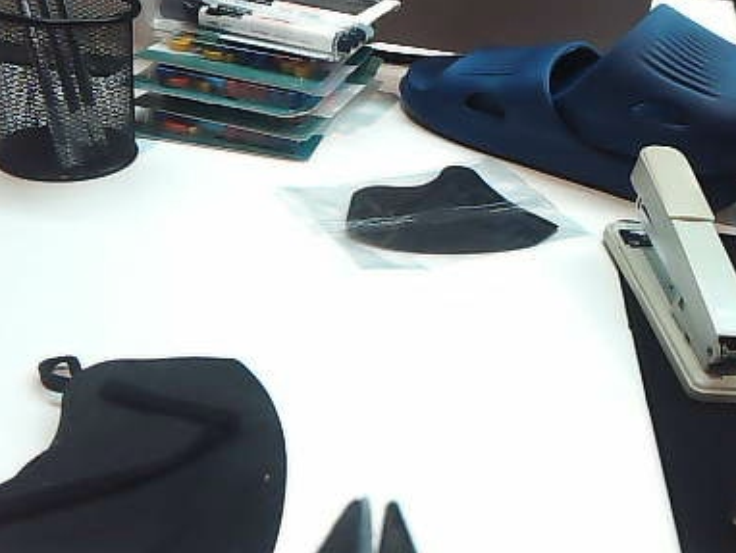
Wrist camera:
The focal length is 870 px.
Question: please estimate depth for the mask at 133,482
Round it.
Answer: 31 centimeters

Question: Relative to my fingertips, how far to the side is the mask at 133,482? Round it.
Answer: left by 11 centimeters

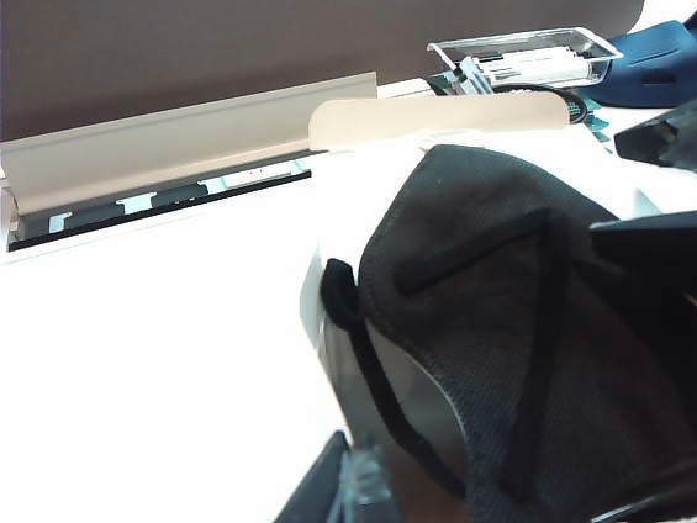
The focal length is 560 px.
Question: please estimate depth for the black mask at 531,326
Round it.
Answer: 15 centimeters

Question: Relative to my fingertips, how far to the side is the black mask at 531,326? Round it.
Answer: right by 4 centimeters

